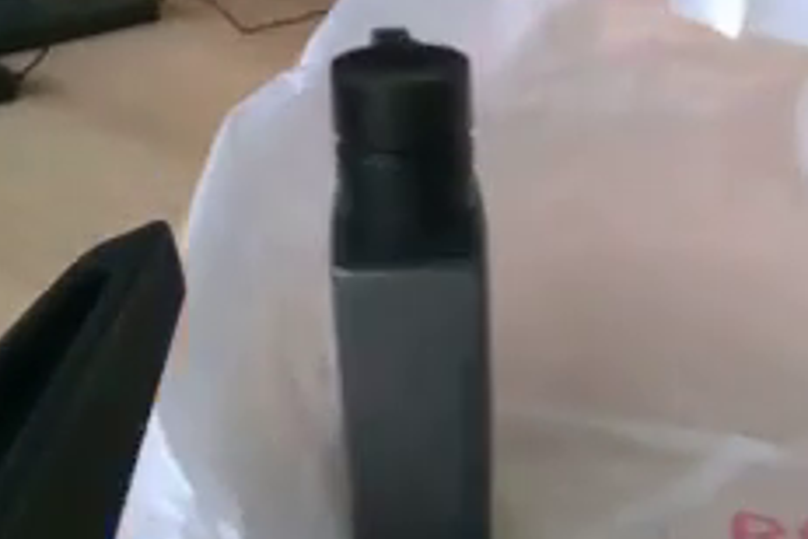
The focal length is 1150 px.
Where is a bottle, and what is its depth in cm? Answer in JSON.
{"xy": [414, 341], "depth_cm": 23.9}
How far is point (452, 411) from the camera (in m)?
0.249
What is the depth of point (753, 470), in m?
0.330
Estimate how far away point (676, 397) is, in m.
0.357
